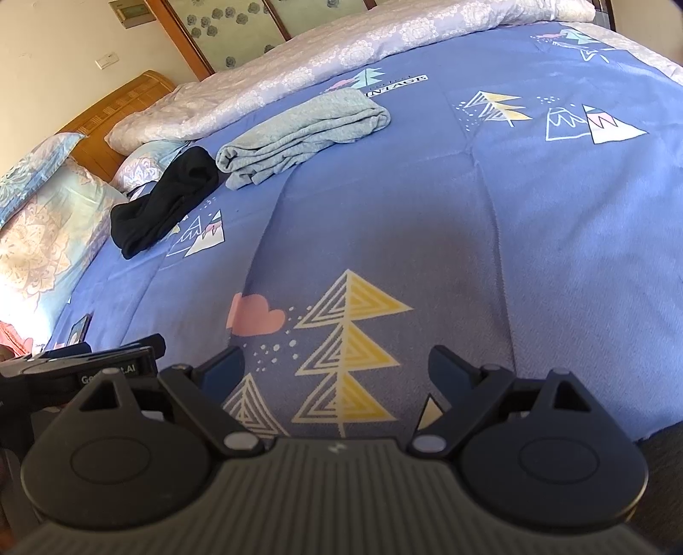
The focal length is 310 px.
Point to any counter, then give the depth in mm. no counter visible
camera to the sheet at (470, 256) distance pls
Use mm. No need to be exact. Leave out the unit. 227
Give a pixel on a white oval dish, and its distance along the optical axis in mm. not in the image
